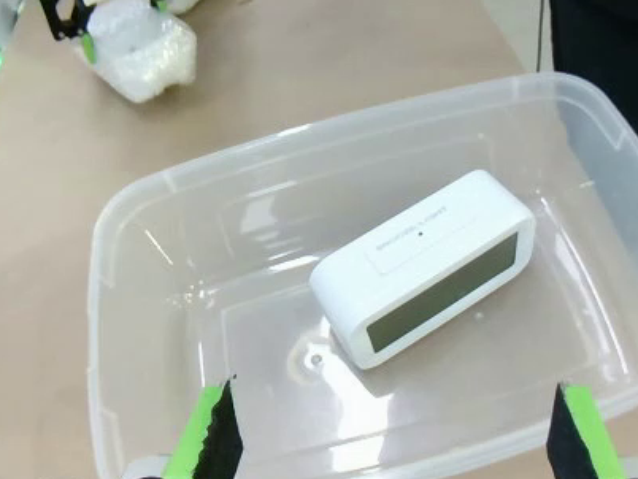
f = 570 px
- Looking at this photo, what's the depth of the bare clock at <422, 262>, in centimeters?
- about 31.7 cm
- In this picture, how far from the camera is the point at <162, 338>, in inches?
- about 15.0 in
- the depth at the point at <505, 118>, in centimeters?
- about 35.3 cm
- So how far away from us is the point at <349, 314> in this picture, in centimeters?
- about 31.1 cm
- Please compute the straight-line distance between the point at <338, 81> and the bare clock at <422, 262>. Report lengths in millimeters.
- about 256 mm
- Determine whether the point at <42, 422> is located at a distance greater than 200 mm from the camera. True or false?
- true
